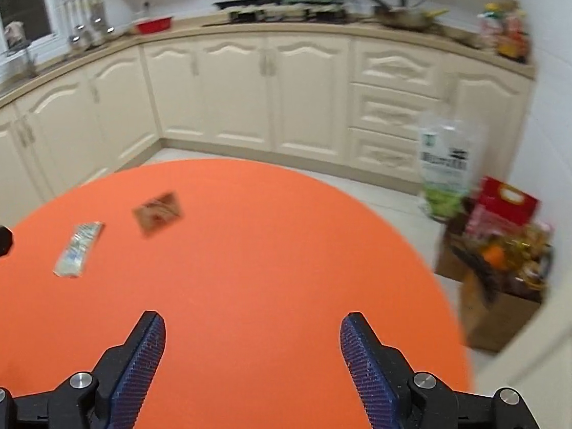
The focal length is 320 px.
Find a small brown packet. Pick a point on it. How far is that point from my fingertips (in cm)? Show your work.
Where the fingertips would meet: pixel (252, 323), depth: about 12.9 cm
Small brown packet: pixel (157, 212), depth: about 35.2 cm
Ahead = object depth - fingertip depth = 35.2 - 12.9 = 22.3 cm
Right of the fingertips: about -10.7 cm
Down from the fingertips: about -6.4 cm
Total distance = sqrt(ahead^2 + right^2 + down^2) = sqrt(22.3^2 + (-10.7)^2 + (-6.4)^2) = 25.5 cm
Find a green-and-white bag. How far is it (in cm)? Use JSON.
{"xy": [448, 169], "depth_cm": 115.5}
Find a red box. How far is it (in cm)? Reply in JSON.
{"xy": [507, 205], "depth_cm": 81.9}
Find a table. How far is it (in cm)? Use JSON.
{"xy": [254, 420], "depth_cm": 18.2}
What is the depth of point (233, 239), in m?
0.311
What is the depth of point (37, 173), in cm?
127.2
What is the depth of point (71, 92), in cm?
130.7
